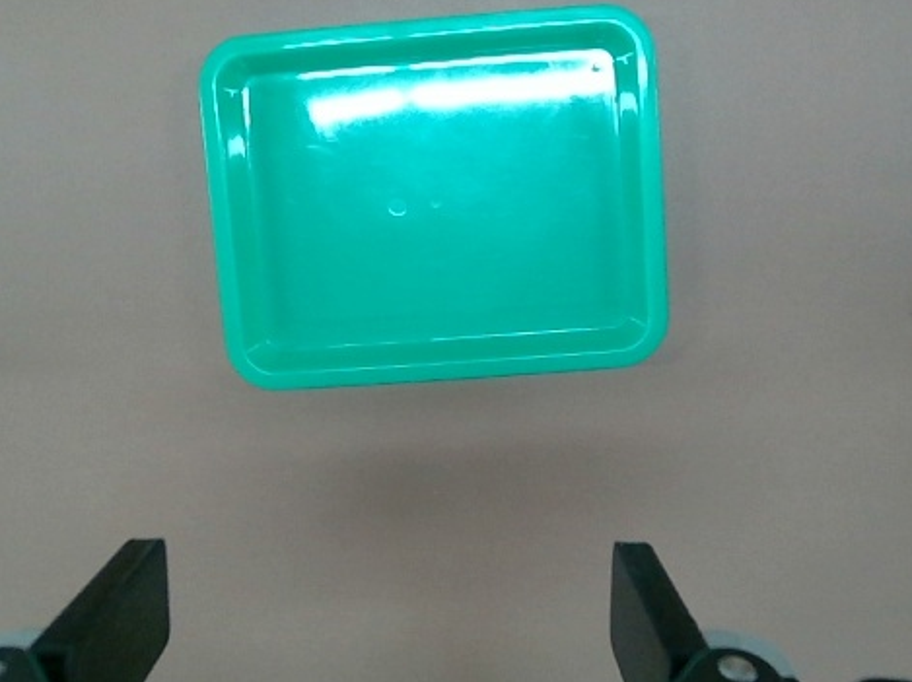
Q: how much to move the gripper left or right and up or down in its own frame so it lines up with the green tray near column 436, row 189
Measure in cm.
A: The in-plane displacement from the gripper axis to the green tray near column 436, row 189 amounts to 0.7 cm to the right and 9.1 cm up.
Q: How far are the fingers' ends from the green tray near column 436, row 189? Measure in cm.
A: The gap from the gripper tips to the green tray near column 436, row 189 is around 43.5 cm.
